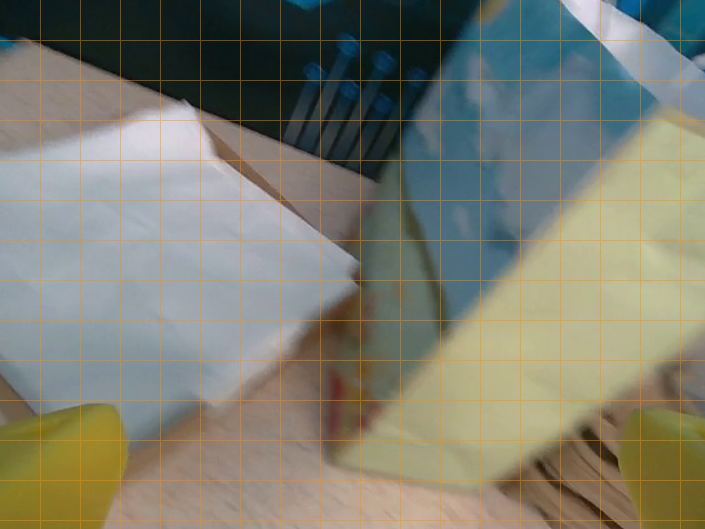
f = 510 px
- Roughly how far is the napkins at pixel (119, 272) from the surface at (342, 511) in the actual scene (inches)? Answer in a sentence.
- The napkins at pixel (119, 272) and the surface at (342, 511) are 7.6 inches apart.
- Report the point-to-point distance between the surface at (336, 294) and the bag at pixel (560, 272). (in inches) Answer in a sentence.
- The direct distance between the surface at (336, 294) and the bag at pixel (560, 272) works out to 6.8 inches.
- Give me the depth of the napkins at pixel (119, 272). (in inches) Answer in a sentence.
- The distance from the camera to the napkins at pixel (119, 272) comes out to 11.8 inches.
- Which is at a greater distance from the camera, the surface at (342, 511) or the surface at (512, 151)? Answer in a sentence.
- Between the surface at (512, 151) and the surface at (342, 511), the one that lies farther from the camera is the surface at (342, 511).
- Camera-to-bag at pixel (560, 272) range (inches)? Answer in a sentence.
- From where the picture was taken, the bag at pixel (560, 272) is about 7.9 inches away.
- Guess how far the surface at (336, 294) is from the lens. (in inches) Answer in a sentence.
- The scene depth at the surface at (336, 294) is 13.6 inches.
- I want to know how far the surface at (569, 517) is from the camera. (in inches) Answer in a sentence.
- The surface at (569, 517) appears at a camera distance of 12.2 inches.
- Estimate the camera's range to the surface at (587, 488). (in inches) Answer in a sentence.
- From the viewpoint of this photo, the surface at (587, 488) is 11.5 inches away.
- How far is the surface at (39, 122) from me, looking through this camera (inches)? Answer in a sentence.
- By my estimate, the surface at (39, 122) is 16.2 inches from the camera.
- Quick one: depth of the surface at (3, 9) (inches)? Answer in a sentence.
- Looking through the camera, the surface at (3, 9) is about 18.4 inches away.
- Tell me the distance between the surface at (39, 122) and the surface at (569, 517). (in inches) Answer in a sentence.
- Going straight from the surface at (39, 122) to the surface at (569, 517) covers 19.1 inches.
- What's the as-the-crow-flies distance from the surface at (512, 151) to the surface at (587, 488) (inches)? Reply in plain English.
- Straight-line distance, the surface at (512, 151) to the surface at (587, 488): 8.0 inches.
